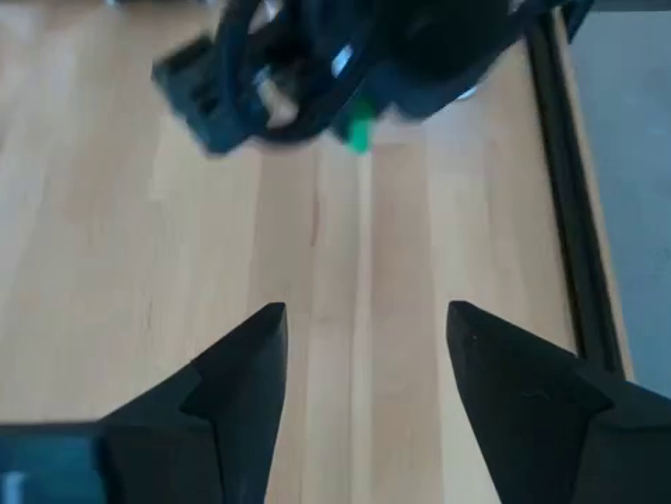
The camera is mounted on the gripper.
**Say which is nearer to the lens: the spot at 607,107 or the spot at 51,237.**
the spot at 51,237

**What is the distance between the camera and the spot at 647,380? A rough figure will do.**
42 inches

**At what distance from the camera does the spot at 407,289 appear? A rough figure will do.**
14 inches

